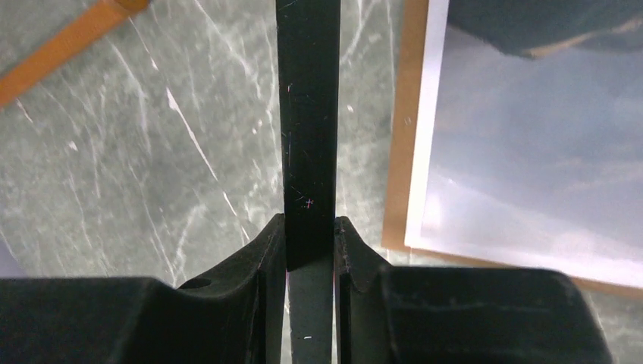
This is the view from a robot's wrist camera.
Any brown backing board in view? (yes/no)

Yes

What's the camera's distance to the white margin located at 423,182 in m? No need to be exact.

0.26 m

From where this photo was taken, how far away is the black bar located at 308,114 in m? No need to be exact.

0.11 m

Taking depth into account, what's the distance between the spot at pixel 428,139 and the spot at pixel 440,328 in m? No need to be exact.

0.23 m

